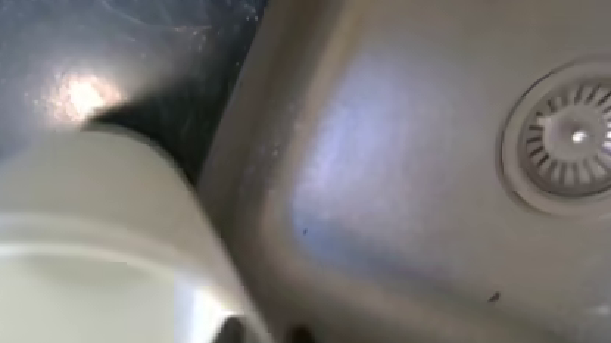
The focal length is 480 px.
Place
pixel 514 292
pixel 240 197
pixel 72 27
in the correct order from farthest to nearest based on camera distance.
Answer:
pixel 514 292
pixel 240 197
pixel 72 27

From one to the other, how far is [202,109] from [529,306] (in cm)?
13.7

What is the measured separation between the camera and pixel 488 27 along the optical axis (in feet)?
0.497

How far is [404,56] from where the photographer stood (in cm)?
15.2

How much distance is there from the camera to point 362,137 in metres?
0.159

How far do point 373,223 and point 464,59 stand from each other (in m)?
0.060

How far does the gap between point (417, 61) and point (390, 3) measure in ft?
0.063

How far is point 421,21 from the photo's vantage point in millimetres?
149

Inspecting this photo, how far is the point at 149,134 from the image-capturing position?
5.91 inches

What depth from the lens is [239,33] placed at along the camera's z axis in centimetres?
14.1

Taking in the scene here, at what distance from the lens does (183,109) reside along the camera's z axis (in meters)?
0.148

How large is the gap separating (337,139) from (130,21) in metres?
0.073

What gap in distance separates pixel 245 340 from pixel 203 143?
79 mm

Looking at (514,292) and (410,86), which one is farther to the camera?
(514,292)

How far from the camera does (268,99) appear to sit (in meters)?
0.149

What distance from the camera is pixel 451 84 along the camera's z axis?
156mm

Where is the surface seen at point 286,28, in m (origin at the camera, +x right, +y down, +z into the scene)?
(-0.006, -0.042, 0.142)

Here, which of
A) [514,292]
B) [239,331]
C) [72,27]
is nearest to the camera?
[239,331]

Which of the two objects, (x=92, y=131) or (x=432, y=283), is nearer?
(x=92, y=131)

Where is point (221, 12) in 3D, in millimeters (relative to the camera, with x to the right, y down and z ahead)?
(-25, -46, 139)

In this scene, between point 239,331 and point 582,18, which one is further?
point 582,18

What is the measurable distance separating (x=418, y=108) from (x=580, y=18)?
0.175ft

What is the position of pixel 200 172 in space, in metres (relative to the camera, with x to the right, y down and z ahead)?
(-0.034, 0.000, 0.154)
